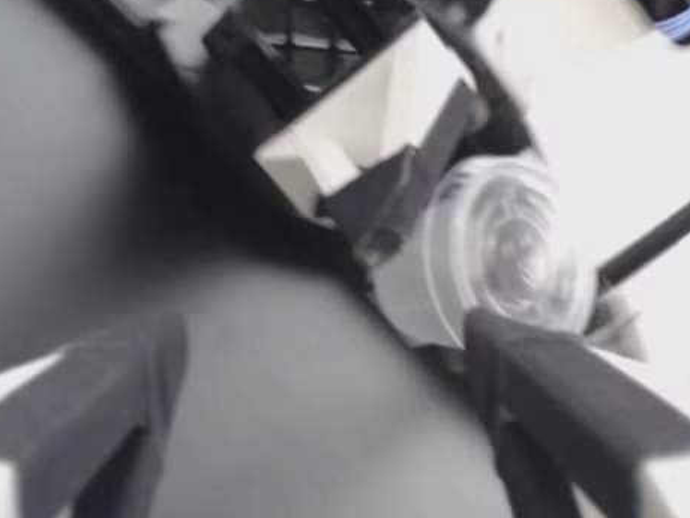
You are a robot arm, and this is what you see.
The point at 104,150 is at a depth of 49 cm.
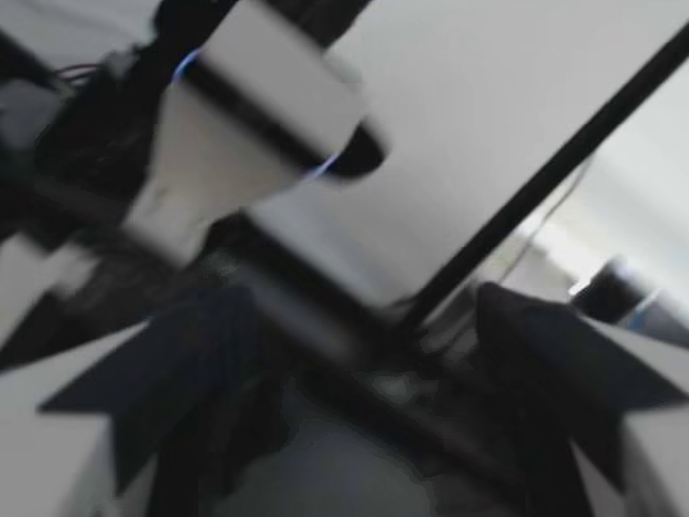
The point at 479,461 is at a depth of 66 cm.
